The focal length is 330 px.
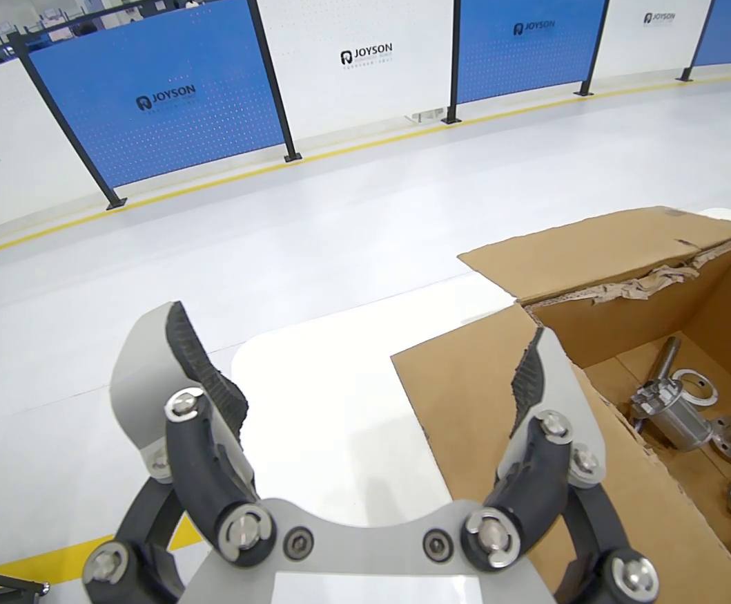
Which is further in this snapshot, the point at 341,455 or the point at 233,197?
the point at 233,197

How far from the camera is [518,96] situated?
120.77 inches

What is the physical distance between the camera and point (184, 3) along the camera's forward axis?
195.0cm

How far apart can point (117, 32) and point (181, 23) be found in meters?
0.384

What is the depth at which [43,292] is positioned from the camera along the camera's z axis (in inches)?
69.37

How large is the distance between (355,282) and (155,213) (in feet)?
5.640

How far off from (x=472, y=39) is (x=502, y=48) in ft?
0.976

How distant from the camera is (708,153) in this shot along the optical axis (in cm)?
221.0

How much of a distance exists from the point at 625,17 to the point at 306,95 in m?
2.929

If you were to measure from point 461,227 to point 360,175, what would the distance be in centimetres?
95.2

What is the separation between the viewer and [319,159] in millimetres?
2685

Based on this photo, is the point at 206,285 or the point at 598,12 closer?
the point at 206,285

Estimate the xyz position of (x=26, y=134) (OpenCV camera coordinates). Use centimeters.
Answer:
(-225.1, -111.9, 204.0)

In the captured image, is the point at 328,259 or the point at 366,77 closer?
the point at 328,259

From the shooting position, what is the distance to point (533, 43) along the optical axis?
2.713 m

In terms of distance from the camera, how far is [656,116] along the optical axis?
272.9cm

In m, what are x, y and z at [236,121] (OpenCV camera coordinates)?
(-0.950, -1.329, 2.431)

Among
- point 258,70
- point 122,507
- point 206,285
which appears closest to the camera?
point 122,507

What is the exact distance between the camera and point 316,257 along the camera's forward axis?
173.1 cm

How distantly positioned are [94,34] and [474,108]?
2.898m

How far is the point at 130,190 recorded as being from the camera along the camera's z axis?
2.516 meters

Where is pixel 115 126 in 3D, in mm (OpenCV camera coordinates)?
(-1712, -1207, 2199)

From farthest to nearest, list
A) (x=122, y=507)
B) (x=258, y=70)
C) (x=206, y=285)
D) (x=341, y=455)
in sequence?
(x=258, y=70) → (x=206, y=285) → (x=122, y=507) → (x=341, y=455)
